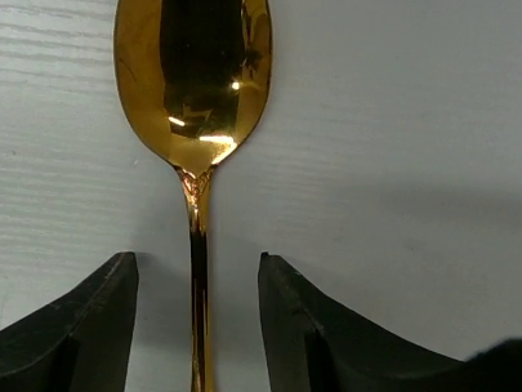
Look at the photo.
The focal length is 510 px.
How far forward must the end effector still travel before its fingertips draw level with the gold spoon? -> 0.039 m.
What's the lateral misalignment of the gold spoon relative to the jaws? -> Left: 0.001 m.
